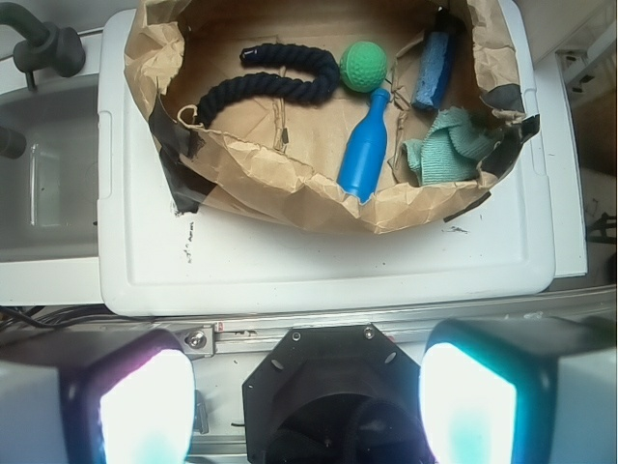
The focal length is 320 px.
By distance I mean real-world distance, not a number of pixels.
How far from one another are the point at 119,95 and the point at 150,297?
7.44 inches

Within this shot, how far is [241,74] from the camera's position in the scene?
292 mm

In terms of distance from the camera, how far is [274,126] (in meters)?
0.289

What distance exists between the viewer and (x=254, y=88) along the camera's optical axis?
0.918ft

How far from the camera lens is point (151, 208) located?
0.280 meters

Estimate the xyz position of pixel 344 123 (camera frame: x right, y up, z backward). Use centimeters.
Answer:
(4.7, 10.4, -29.1)

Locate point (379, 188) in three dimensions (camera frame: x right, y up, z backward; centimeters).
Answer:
(7.6, 4.3, -28.2)

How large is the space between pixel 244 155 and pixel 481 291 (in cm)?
23.4

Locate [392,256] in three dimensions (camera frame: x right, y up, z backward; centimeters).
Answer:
(8.6, -1.7, -27.5)

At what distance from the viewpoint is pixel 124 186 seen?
0.924 feet

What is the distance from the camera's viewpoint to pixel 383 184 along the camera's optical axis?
0.925 ft

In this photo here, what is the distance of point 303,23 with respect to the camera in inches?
11.36

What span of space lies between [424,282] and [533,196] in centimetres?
13.0

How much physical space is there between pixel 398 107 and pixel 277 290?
7.75 inches

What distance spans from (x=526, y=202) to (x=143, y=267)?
349 millimetres

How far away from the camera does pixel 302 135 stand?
290 mm

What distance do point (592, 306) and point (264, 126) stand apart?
353 mm

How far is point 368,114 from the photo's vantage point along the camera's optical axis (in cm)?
27.2
